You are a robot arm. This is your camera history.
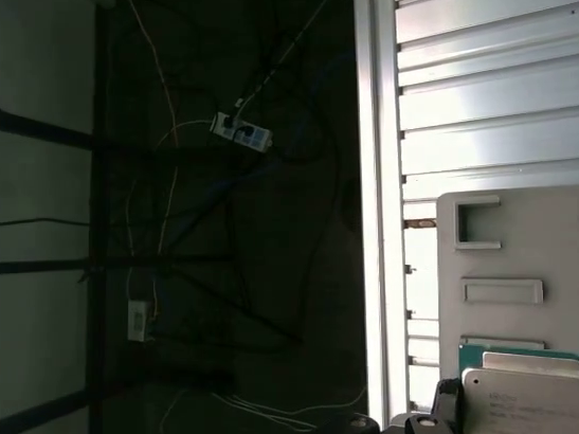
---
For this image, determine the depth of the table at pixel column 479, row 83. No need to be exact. 0.34 metres.
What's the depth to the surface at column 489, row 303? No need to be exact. 0.32 metres.
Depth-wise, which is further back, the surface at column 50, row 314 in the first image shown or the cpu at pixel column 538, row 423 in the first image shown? The surface at column 50, row 314 in the first image shown.
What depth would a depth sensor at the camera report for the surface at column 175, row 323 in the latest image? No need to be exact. 1.38 metres.
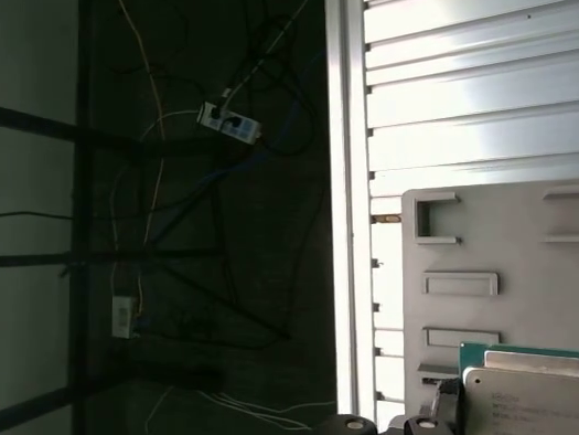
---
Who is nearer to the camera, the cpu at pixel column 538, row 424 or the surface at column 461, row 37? The cpu at pixel column 538, row 424.
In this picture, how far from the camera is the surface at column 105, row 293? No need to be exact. 1.51 metres.
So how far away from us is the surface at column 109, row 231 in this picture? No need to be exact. 1.53 metres.
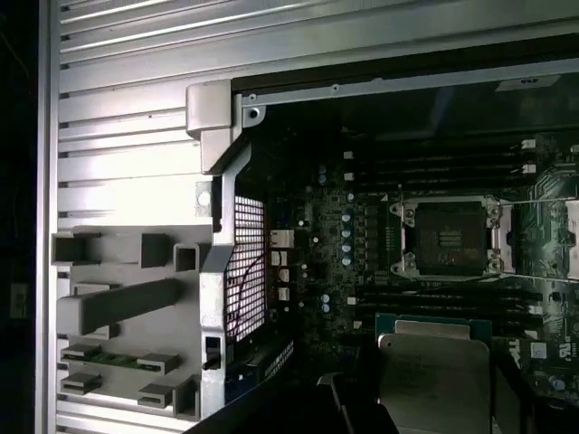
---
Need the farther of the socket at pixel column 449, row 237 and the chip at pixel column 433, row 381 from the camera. The socket.
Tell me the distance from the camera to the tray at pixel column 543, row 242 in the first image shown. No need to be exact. 0.31 metres.
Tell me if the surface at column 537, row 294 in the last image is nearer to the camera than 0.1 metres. No.
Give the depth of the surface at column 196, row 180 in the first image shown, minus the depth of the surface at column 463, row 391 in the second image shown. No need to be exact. 1.23 metres.
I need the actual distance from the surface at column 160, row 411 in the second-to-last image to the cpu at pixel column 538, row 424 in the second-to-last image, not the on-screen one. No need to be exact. 1.46 metres.
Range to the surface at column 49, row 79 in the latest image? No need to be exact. 0.46 metres.
